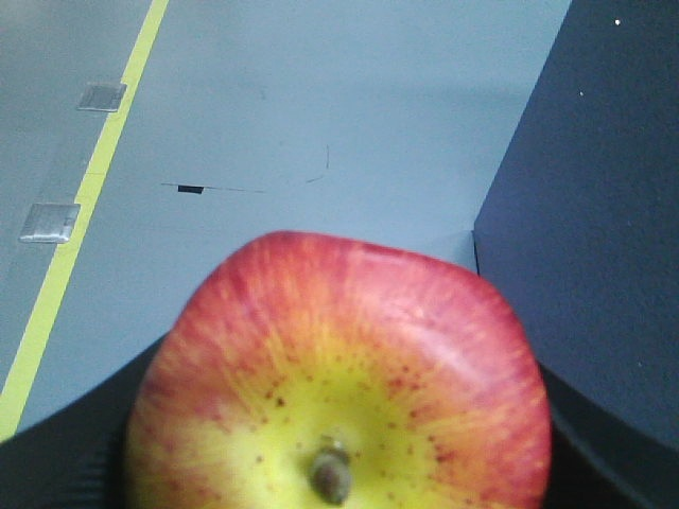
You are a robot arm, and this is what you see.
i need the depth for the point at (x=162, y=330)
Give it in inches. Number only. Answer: 44.5
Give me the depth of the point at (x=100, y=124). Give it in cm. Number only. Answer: 148.3
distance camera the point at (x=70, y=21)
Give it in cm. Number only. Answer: 173.6
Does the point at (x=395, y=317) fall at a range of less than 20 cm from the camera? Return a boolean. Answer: true
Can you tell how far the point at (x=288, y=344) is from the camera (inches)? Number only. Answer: 3.5
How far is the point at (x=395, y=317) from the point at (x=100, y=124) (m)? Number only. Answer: 1.584
